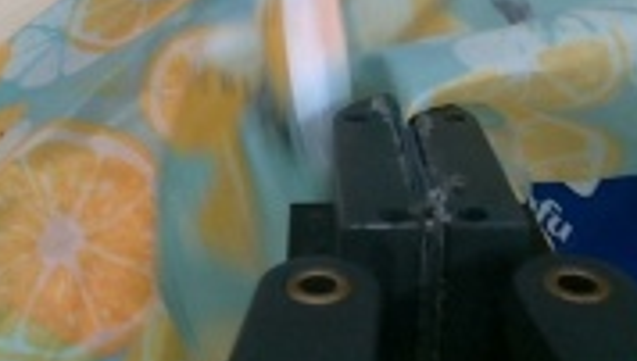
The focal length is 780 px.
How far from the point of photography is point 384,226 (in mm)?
83

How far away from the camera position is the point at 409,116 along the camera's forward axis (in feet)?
0.401

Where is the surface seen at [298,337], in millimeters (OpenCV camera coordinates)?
(-2, 13, 67)

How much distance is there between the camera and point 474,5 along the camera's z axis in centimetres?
15.2

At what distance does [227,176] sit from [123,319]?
1.43 inches

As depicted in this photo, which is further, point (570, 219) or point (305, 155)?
point (570, 219)

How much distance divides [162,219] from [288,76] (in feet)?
0.150

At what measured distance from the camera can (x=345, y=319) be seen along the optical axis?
2.72 inches

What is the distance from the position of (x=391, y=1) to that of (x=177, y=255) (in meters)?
0.066

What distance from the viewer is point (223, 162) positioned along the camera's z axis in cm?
15.1

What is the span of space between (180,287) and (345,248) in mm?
78

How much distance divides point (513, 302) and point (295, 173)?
65 mm

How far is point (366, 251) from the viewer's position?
0.273 ft

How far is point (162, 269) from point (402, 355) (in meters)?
0.084

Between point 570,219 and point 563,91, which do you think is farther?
point 570,219

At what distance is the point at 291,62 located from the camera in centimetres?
13.5

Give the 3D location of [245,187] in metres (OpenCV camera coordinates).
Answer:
(-0.013, 0.001, 0.144)

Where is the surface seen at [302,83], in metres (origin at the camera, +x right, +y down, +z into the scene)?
(-0.003, -0.017, 0.133)

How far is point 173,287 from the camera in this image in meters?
0.157

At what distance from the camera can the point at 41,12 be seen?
23.8 cm
